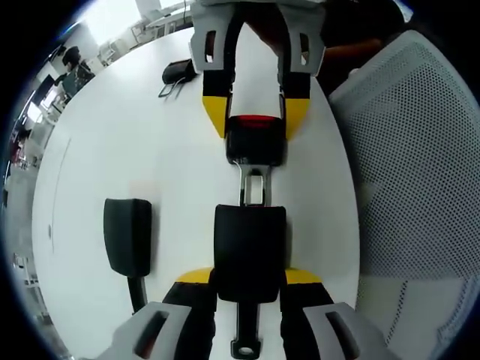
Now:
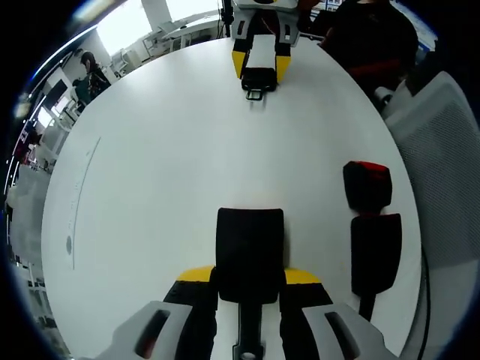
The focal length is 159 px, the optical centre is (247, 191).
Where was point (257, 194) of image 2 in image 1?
[143, 183]
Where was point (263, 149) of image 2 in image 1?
[157, 141]
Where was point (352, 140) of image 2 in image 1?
hidden
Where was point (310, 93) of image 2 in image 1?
hidden
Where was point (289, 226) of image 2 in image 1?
[161, 214]
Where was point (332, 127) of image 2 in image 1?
[238, 107]
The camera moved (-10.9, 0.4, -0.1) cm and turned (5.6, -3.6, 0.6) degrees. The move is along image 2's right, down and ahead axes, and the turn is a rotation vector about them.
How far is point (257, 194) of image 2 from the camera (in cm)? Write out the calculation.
In image 1: (143, 183)
Lens distortion: too large to triangulate
Depth by eye ~ 14.9 cm
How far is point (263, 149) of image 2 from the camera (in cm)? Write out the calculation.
In image 1: (157, 141)
Lens distortion: too large to triangulate
Depth by eye ~ 16.5 cm
